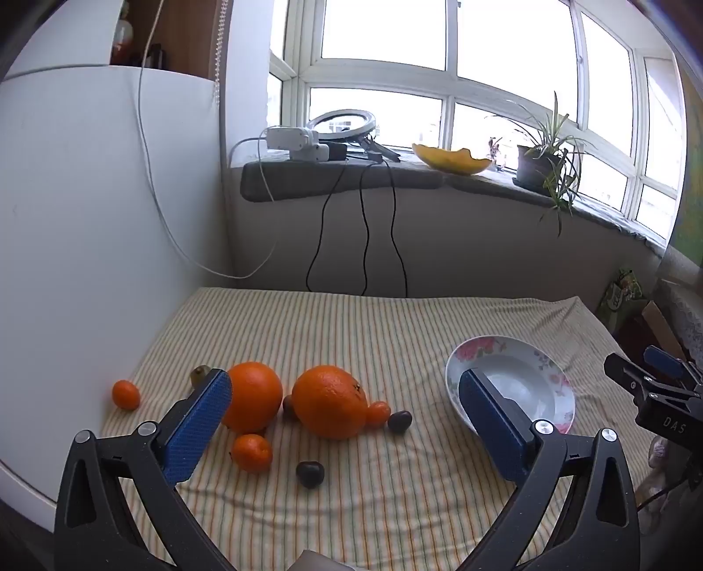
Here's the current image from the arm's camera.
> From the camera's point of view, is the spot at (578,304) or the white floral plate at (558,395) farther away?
The spot at (578,304)
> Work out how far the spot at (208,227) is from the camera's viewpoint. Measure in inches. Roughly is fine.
19 in
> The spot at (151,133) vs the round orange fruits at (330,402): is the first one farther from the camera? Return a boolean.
True
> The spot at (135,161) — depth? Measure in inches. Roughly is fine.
10 in
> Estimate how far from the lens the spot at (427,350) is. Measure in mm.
352 mm
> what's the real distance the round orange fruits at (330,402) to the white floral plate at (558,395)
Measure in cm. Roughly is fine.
28 cm
